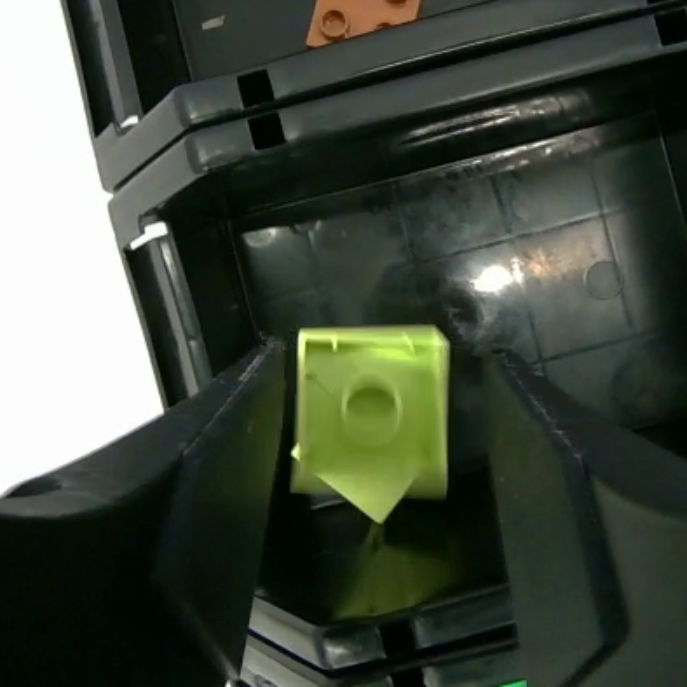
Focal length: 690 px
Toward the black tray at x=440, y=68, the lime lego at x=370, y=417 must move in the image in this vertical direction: up.
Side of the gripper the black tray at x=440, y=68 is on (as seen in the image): right
